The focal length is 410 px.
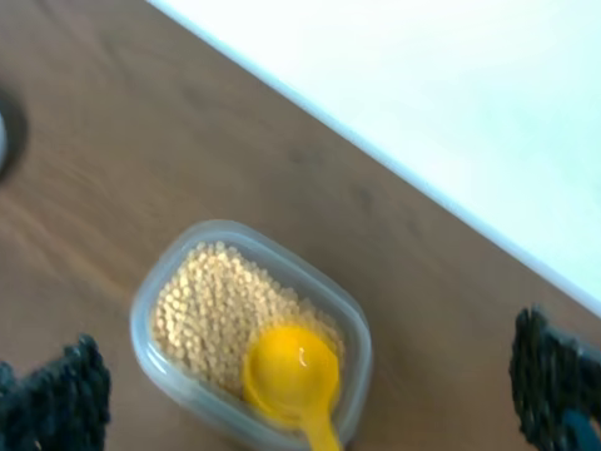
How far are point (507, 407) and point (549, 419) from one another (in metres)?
0.42

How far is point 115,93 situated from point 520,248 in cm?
56.1

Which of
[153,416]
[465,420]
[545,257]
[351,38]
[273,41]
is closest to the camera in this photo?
[153,416]

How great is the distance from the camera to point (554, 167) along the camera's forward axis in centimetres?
48.8

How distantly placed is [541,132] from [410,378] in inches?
12.35

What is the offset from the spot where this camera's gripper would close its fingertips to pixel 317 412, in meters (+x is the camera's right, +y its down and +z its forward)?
(0.012, 0.085, 0.163)

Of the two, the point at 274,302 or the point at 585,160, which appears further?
the point at 585,160

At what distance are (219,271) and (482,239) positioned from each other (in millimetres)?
419

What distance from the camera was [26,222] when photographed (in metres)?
0.30

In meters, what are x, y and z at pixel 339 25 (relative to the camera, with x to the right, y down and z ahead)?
(0.044, -0.224, 0.453)

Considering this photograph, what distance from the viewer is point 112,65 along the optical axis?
1.384ft

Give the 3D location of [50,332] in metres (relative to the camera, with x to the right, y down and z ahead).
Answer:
(-0.172, 0.074, 0.276)

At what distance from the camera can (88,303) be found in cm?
29.6

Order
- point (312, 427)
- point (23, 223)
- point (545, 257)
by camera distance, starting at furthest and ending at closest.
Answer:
point (545, 257) → point (23, 223) → point (312, 427)

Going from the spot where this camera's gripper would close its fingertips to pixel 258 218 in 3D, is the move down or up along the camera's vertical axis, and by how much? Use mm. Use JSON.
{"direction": "up", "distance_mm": 41}

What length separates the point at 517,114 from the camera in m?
0.46

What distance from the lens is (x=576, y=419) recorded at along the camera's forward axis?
0.08m

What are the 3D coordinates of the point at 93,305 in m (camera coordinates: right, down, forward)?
(-0.153, 0.059, 0.297)

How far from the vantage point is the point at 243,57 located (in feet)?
1.70

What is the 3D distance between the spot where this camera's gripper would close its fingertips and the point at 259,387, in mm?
183

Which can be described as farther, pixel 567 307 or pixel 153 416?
pixel 567 307

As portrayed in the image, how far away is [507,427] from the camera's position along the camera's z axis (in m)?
0.42

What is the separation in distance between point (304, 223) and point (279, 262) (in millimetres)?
131

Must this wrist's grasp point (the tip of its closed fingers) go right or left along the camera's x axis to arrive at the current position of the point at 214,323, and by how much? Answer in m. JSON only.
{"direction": "left", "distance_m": 0.058}

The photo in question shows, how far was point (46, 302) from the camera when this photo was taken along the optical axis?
0.28 meters

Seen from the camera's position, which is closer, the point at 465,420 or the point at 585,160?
the point at 465,420

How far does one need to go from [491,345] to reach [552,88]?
29.1cm
